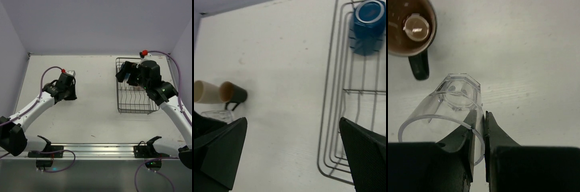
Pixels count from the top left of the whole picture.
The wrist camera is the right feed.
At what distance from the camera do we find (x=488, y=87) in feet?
0.887

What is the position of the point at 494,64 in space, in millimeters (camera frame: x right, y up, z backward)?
(17, 53, -261)

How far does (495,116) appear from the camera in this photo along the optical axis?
0.939 ft

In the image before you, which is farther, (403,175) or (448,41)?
(448,41)

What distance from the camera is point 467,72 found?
25.8 centimetres

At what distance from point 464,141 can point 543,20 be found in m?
0.254

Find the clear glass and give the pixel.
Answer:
(451, 104)

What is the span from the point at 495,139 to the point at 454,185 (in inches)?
1.26

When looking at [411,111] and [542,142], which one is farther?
[542,142]

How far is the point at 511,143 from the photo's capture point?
0.255 ft

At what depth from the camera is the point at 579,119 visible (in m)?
0.318

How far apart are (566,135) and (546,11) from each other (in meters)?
0.246

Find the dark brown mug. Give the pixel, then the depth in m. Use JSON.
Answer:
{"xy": [395, 25], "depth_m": 0.208}

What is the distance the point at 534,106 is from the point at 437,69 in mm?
185

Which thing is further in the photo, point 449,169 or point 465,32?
point 465,32

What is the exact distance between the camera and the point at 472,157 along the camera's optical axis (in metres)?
0.116

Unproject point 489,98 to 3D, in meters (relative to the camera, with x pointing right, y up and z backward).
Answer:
(0.010, -0.004, -0.275)

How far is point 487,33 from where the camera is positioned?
24.7 cm

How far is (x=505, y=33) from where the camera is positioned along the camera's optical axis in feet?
0.826
